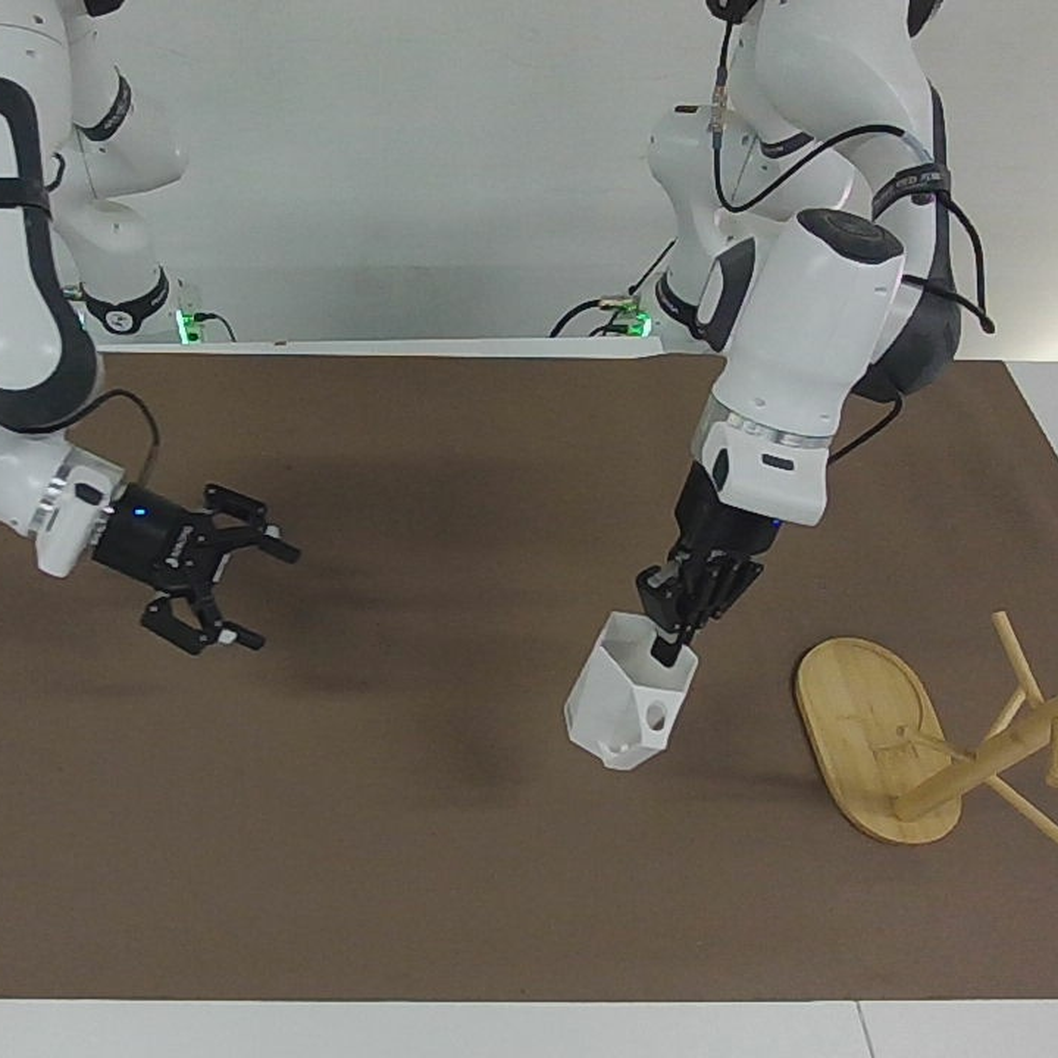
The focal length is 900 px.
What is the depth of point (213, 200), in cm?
174.0
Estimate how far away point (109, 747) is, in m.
0.91
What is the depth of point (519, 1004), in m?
0.78
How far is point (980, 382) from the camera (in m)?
1.23
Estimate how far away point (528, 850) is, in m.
0.86
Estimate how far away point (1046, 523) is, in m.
1.09
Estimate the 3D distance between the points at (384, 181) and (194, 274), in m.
0.45
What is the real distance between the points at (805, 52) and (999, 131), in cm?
132.2
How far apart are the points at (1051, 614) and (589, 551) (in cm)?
52.0
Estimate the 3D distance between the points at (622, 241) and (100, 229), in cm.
109.9
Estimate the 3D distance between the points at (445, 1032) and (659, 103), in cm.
151.6
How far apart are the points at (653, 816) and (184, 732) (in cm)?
47.4
